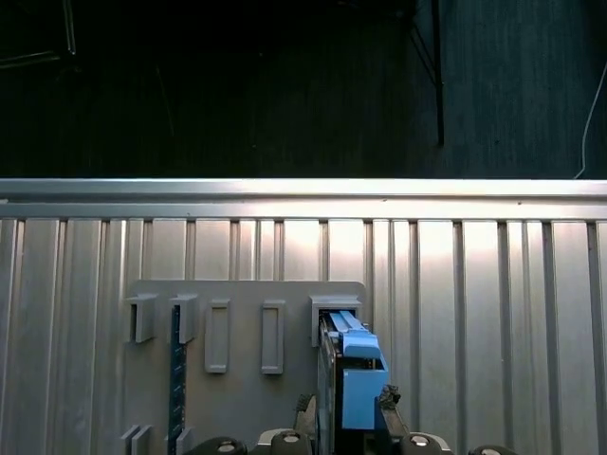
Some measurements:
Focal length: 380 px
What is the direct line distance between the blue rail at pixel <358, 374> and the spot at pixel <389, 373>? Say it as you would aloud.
one hundred sixty-seven millimetres
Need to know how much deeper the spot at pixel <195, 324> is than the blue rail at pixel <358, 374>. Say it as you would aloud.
one hundred forty-three millimetres
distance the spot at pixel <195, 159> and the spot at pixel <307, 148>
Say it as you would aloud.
three hundred thirty-one millimetres
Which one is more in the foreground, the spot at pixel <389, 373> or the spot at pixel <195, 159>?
the spot at pixel <389, 373>
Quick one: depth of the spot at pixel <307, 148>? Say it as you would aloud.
one thousand ninety-three millimetres
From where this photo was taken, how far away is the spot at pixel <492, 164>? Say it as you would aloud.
one thousand seventy-four millimetres
